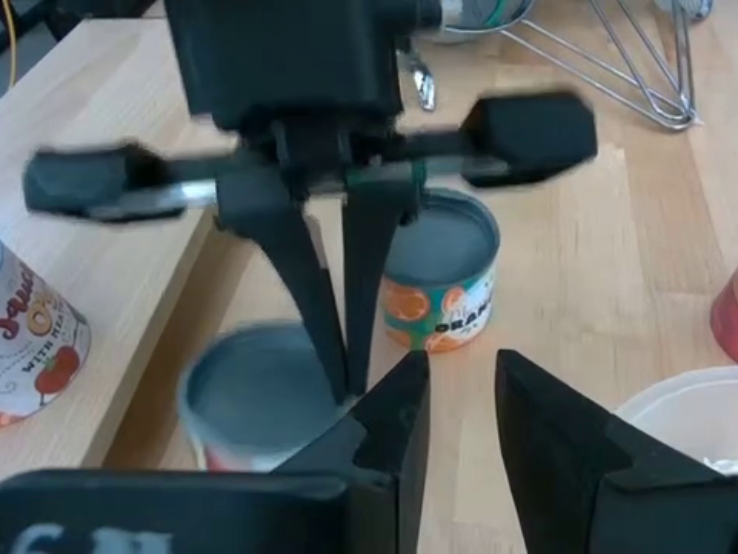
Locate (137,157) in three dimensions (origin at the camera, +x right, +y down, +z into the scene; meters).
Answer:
(-0.073, -0.038, 0.165)

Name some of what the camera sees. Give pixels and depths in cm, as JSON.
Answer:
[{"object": "orange-label can", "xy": [440, 285], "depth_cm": 21.9}]

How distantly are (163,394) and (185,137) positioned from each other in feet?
0.539

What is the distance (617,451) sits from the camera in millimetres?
60

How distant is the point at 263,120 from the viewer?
5.95 inches

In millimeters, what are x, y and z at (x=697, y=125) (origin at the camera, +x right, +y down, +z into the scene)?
(246, -114, 351)

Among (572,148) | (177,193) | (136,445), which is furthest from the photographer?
(136,445)

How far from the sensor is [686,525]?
0.130 feet

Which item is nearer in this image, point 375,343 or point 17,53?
point 375,343

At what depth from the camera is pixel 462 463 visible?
224 mm

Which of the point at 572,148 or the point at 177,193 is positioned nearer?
the point at 572,148

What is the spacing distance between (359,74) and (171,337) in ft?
0.693

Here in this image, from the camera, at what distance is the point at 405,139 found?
17.1cm

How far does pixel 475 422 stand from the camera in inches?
9.27

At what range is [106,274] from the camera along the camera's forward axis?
0.864ft

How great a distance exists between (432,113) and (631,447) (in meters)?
0.363

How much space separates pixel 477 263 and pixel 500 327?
0.181 feet

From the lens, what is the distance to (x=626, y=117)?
14.36 inches
